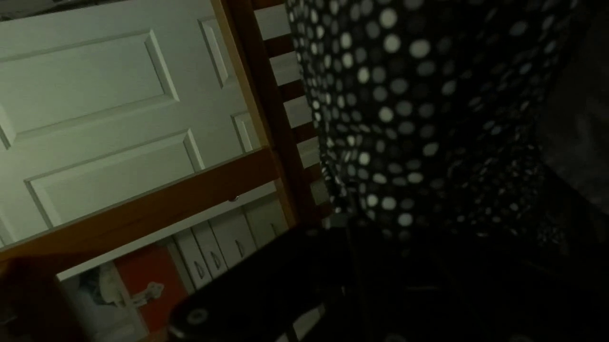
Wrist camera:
Q1. Point column 105, row 33 or point column 149, row 283, which one's closer?
A1. Point column 105, row 33.

Q2. Point column 168, row 270 — depth?
A2. Approximately 1.80 metres.

Q3. If I'm looking through this camera, how far away is point column 135, row 250?
A3. Approximately 1.71 metres.

Q4. Tell me if point column 114, row 118 is nearer to the camera than 0.6 metres.
A4. Nope.

Q5. Between point column 114, row 118 and point column 149, row 283, what's the distance?
A5. Approximately 0.87 metres.

Q6. What's the distance from my viewpoint to point column 250, row 248?
A6. Approximately 2.02 metres.

